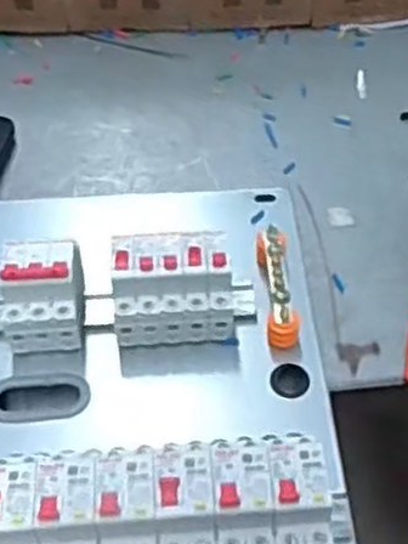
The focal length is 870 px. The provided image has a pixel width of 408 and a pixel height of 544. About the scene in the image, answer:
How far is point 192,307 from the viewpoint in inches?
25.79

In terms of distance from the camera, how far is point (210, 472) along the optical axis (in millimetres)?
538

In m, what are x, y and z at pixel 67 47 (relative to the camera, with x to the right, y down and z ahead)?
(-0.145, -0.238, 0.920)

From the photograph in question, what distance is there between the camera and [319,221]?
0.789 m

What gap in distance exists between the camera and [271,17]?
36.46 inches

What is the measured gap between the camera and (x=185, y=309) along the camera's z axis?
65.5 centimetres

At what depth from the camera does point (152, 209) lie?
780mm

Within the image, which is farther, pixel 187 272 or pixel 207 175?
pixel 207 175

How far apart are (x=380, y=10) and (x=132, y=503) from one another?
25.38 inches

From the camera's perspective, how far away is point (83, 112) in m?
0.863

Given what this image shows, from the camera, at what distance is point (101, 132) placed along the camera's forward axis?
84.9 centimetres

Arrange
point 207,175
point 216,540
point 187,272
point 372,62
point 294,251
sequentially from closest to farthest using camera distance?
point 216,540 < point 187,272 < point 294,251 < point 207,175 < point 372,62

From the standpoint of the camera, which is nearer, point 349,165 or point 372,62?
point 349,165

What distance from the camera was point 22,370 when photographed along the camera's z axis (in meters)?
0.672

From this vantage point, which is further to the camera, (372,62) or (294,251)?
(372,62)

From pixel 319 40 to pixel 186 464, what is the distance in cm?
56.8

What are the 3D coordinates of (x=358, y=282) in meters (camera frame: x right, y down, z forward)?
(0.135, 0.009, 0.751)

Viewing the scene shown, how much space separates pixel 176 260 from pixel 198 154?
21.6 centimetres

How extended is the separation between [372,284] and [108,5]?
40.5 centimetres

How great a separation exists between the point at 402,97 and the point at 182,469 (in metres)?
0.507

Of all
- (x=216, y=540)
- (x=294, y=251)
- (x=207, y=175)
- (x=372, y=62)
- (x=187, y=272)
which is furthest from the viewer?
(x=372, y=62)

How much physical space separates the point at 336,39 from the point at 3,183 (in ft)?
1.317

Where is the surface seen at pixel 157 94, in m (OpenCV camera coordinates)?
(-0.047, -0.182, 0.881)
